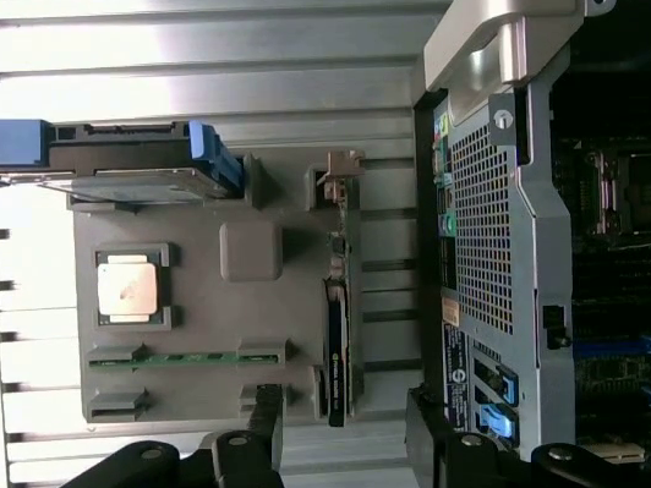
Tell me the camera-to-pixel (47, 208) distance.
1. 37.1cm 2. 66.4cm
1.
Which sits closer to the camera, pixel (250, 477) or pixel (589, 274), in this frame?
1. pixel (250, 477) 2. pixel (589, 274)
1.
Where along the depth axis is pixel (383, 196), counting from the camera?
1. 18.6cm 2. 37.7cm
2.
